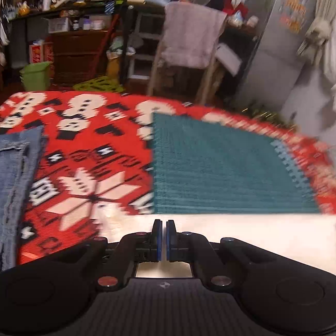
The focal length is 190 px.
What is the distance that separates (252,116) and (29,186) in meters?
1.550

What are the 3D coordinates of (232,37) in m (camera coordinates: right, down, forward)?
(0.509, -1.045, 1.207)

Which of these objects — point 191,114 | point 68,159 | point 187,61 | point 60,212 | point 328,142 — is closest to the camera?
point 60,212

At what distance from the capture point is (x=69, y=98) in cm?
32.6

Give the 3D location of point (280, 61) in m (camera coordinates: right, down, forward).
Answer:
(0.915, -0.890, 1.201)

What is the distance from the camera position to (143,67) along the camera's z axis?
1606 mm

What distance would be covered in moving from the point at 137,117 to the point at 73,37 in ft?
4.651

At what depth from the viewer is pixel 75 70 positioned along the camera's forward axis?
131.6 centimetres

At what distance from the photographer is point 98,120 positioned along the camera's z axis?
0.291m

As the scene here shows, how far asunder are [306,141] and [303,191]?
247 millimetres

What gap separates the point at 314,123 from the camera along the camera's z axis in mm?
1238

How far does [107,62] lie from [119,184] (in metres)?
1.493

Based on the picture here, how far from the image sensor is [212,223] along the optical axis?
187 millimetres

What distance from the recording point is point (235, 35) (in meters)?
1.190

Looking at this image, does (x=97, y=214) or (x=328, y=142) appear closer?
(x=97, y=214)

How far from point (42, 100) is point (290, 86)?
1828 mm

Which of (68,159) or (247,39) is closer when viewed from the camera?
(68,159)

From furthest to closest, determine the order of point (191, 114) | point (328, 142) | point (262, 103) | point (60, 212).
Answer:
point (262, 103), point (328, 142), point (191, 114), point (60, 212)

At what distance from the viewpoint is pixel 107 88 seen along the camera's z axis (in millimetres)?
1272

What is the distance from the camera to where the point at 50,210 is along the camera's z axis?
171 millimetres

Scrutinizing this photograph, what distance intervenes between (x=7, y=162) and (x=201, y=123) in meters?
0.314

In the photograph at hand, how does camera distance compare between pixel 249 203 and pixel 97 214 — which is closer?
pixel 97 214

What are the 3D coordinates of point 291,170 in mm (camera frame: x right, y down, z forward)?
(236, 2, 316)
